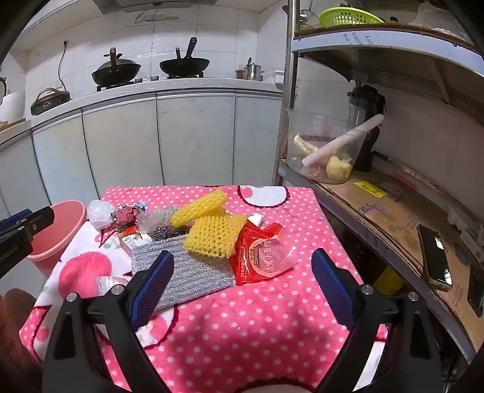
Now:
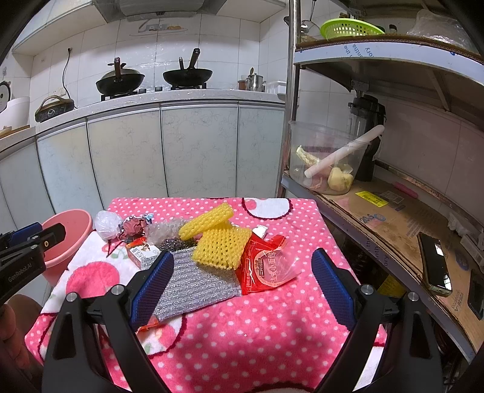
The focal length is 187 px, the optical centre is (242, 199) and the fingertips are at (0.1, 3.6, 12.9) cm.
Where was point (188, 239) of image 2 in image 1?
[180, 226]
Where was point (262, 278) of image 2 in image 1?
[257, 268]
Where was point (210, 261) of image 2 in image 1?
[202, 249]
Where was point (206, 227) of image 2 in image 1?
[199, 213]
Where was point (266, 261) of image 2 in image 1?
[261, 249]
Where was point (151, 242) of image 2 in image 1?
[143, 231]
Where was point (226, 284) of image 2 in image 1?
[220, 274]
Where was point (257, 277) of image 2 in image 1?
[252, 266]
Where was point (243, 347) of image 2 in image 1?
[237, 341]
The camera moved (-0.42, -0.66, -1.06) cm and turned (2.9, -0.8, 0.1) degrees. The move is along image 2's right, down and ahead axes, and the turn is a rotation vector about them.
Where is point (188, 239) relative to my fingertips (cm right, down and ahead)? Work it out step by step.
In image 1: (180, 226)
Lens distortion: small
Without the rotation = (180, 226) rotated by (-2.9, 0.8, -0.1) degrees = (182, 236)
Parallax in x = 182 − 188 = -6 px, too small to triangulate
Depth by eye ≈ 24.1 cm
Right of the camera ≈ -7.3 cm
Down from the camera ≈ 5.4 cm
From the fingertips = (right, down, depth) − fingertips = (-7.3, 5.4, 24.1) − (0.1, 3.6, 12.9) = (-7.4, 1.8, 11.2) cm
Is that point where the fingertips would close? no
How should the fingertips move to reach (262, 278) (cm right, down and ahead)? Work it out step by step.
In image 1: (257, 268)
Lens distortion: small
Without the rotation = (257, 268) rotated by (-2.9, 0.8, -0.1) degrees = (260, 279)
Parallax in x = 260 − 262 = -2 px, too small to triangulate
Depth by eye ≈ 24.7 cm
Right of the camera ≈ 2.9 cm
Down from the camera ≈ 11.2 cm
From the fingertips = (right, down, depth) − fingertips = (2.9, 11.2, 24.7) − (0.1, 3.6, 12.9) = (2.8, 7.6, 11.8) cm
Is that point where the fingertips would close? no
